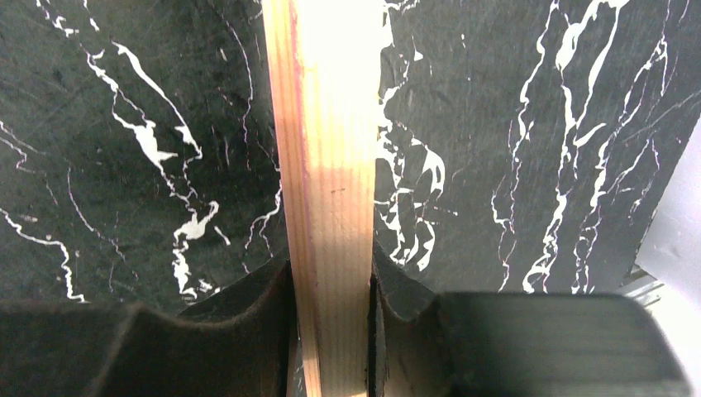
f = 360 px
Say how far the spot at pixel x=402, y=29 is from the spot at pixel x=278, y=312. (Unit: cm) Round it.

It's about 11 centimetres.

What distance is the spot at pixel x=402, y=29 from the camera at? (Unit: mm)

Roughly 140 millimetres from the viewpoint.

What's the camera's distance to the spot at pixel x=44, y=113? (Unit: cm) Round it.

It's 11 centimetres away.

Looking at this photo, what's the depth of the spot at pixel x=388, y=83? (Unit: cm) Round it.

That's 15 centimetres.

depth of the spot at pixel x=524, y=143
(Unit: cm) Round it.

About 20 centimetres.

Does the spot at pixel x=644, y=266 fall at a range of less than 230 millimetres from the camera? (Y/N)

N.

